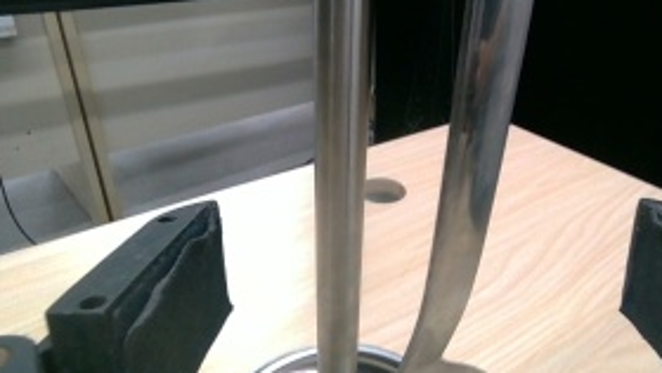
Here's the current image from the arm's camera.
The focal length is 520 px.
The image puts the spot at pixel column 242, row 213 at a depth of 466 mm.
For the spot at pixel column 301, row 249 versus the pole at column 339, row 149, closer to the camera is the pole at column 339, row 149.
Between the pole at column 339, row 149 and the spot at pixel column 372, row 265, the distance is 251 mm.
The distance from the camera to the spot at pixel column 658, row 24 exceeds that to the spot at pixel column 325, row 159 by 686 mm.
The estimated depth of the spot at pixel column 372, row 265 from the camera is 406 mm.
